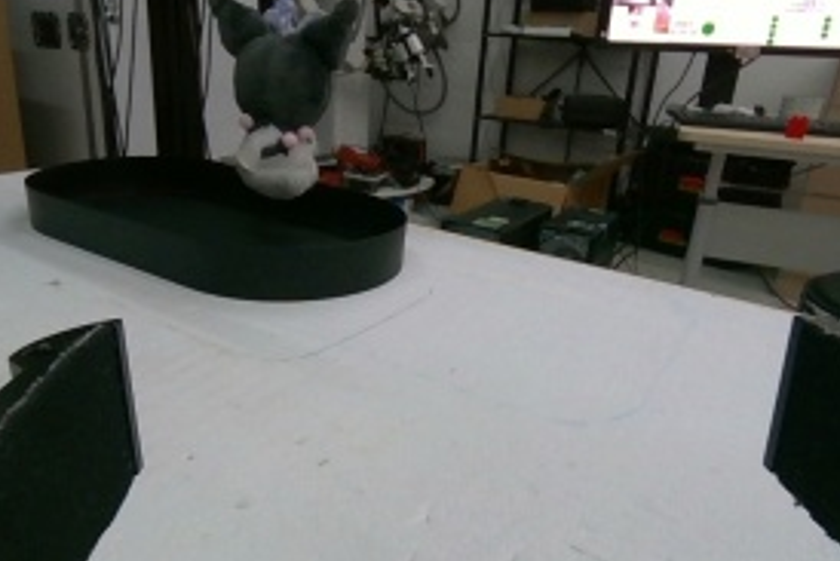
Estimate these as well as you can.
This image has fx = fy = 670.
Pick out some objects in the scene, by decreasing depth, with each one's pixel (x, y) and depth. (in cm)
cardboard box: [522, 108], 292.1 cm
cardboard box: [580, 22], 284.1 cm
cardboard box: [476, 185], 270.3 cm
black oval tray: [197, 225], 48.2 cm

